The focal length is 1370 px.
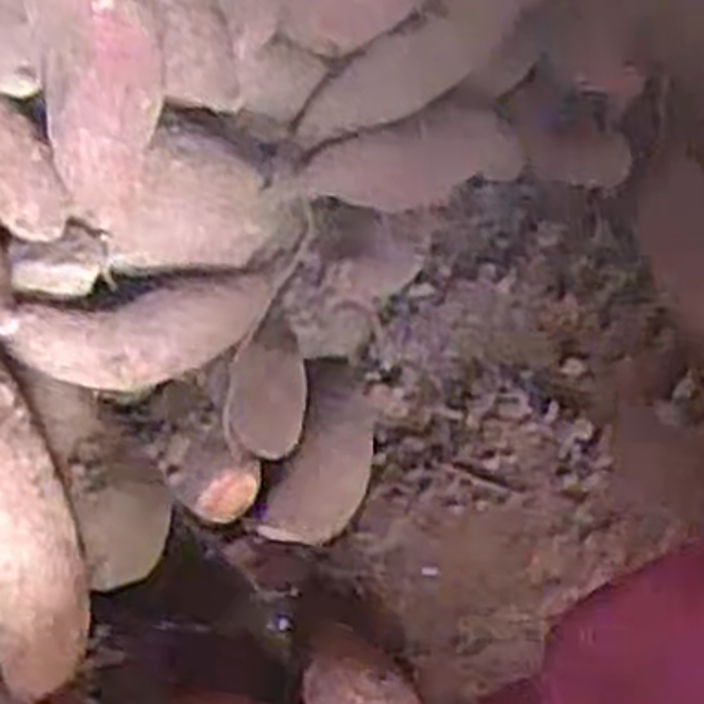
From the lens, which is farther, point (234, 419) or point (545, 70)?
point (545, 70)

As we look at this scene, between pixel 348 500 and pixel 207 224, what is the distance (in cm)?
12.4

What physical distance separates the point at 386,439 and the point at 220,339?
0.306 feet

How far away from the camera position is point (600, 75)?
0.654 meters

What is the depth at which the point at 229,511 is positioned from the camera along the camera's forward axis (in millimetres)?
552

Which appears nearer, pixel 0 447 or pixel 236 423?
pixel 0 447

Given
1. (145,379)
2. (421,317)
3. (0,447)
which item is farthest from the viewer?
(421,317)

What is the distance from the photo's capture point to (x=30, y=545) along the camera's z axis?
47.2cm

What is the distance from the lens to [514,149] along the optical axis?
0.659 metres

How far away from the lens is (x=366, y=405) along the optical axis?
0.592m

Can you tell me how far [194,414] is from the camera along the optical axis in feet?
1.841

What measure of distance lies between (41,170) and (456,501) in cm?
21.3

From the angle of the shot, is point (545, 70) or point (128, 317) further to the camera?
point (545, 70)

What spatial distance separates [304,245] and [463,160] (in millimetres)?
88

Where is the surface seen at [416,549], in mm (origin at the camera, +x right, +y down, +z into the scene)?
(26, 80, 551)

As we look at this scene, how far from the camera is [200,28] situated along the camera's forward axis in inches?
20.83

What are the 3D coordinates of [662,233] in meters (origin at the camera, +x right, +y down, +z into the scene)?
(0.141, -0.054, 0.628)

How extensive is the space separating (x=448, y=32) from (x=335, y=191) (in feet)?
0.292

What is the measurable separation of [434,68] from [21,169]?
0.612 feet

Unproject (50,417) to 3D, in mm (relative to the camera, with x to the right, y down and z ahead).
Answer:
(-116, 25, 524)

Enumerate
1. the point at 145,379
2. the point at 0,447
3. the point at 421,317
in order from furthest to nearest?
the point at 421,317
the point at 145,379
the point at 0,447

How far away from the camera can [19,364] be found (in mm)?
525

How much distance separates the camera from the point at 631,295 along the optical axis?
62.1 cm
